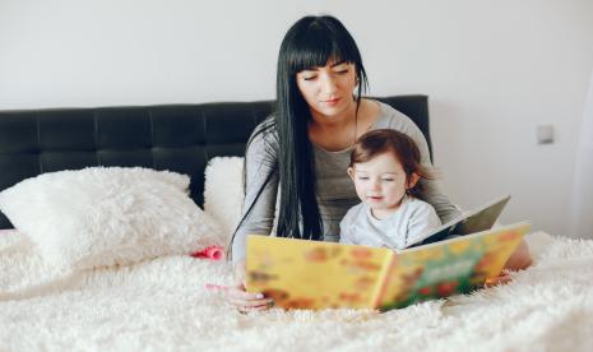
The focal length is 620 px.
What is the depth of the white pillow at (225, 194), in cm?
191.0
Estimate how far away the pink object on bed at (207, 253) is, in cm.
169.6
